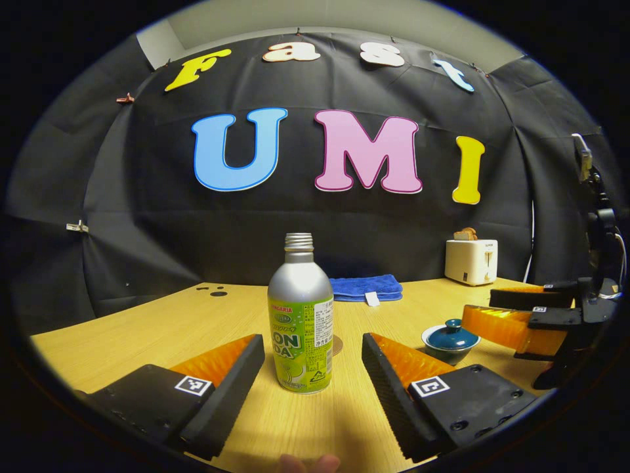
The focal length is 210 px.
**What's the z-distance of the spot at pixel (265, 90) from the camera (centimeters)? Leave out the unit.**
51.0

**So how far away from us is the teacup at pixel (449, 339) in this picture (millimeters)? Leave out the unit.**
179

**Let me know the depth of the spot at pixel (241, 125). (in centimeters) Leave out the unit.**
52.3

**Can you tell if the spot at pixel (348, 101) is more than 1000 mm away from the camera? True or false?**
false

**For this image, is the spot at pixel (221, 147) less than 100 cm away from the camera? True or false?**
true

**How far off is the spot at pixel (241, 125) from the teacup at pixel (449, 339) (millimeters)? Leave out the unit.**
724

